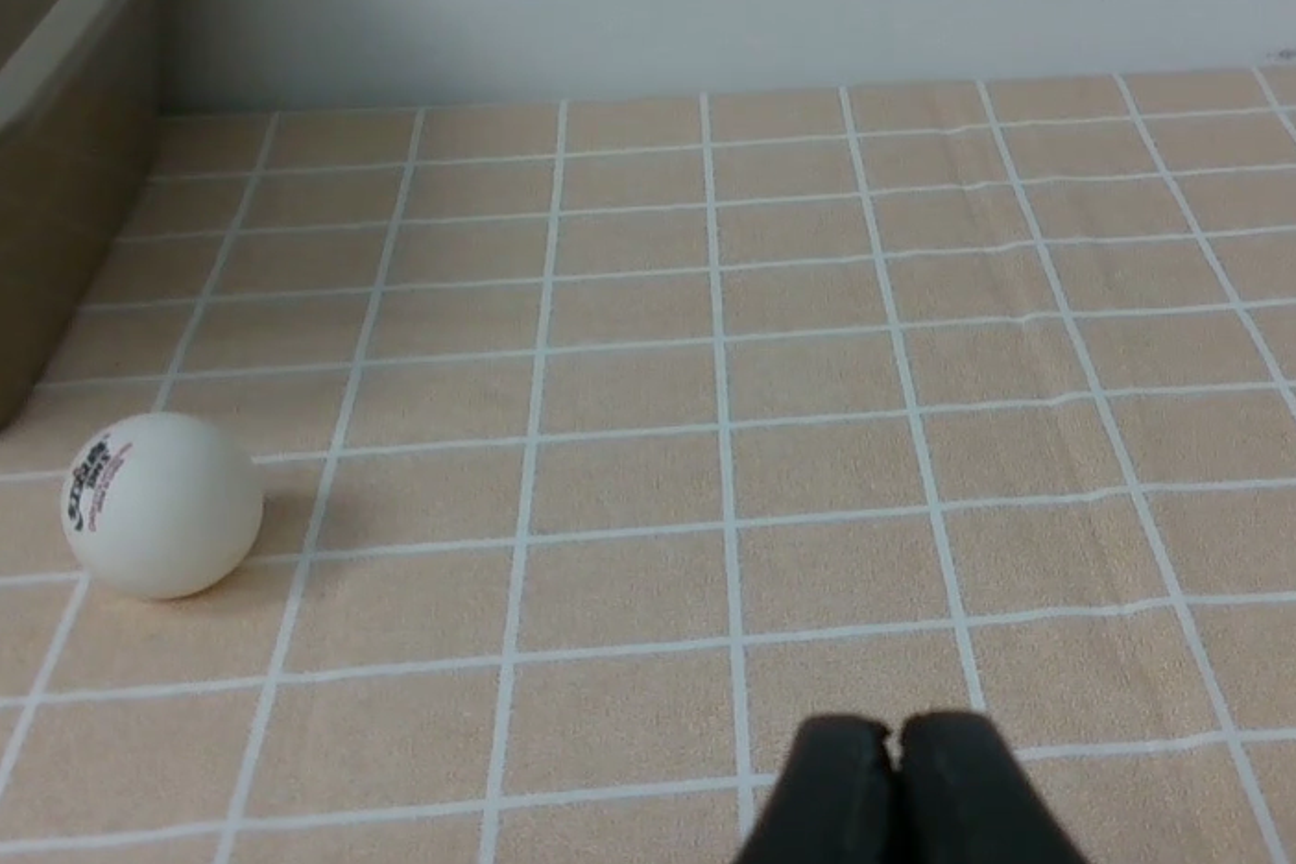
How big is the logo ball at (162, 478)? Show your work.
Real size ≈ 4.0 cm
Endpoints: (162, 412), (162, 599)
Size in pixels = 599 − 412 = 187 px
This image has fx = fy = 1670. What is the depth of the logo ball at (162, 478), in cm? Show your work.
Depth = focal length × real size ÷ size in pixels = 1670 × 4.0 ÷ 187 = 35.7 cm
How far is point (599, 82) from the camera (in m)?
0.589
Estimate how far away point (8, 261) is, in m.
0.402
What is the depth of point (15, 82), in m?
0.380
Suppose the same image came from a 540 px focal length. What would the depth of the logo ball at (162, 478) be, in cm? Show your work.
Depth = focal length × real size ÷ size in pixels = 540 × 4.0 ÷ 187 = 11.6 cm
